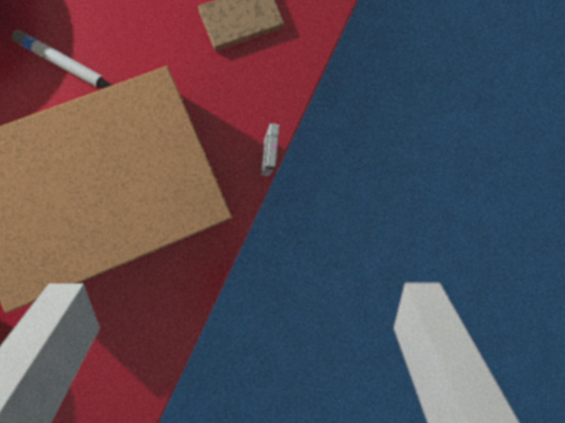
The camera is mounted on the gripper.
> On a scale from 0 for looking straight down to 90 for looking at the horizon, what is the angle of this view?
About 8 deg.
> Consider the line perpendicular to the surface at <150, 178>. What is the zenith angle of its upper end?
About 0 deg.
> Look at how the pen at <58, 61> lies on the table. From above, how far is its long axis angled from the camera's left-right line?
About 28 deg.
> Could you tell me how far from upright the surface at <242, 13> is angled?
About 90 deg.
